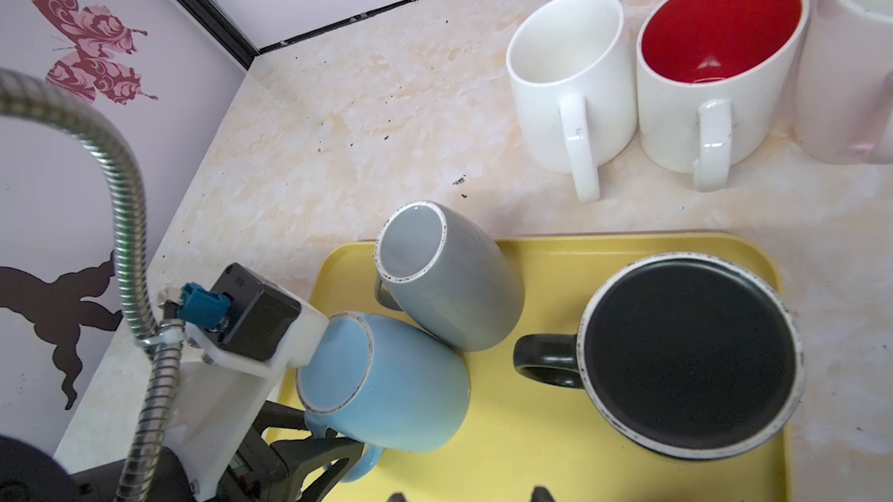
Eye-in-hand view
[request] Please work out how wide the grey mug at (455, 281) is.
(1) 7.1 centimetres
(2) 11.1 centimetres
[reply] (1)
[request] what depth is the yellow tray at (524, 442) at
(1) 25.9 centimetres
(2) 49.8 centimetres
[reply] (1)
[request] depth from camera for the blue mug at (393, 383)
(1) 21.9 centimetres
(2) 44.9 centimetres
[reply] (1)
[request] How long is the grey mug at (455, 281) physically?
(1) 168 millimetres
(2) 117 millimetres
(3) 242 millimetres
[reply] (2)
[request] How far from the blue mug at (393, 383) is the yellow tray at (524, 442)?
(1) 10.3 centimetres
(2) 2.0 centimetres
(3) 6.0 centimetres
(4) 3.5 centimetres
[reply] (1)
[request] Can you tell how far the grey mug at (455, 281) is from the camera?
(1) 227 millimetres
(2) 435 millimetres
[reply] (1)
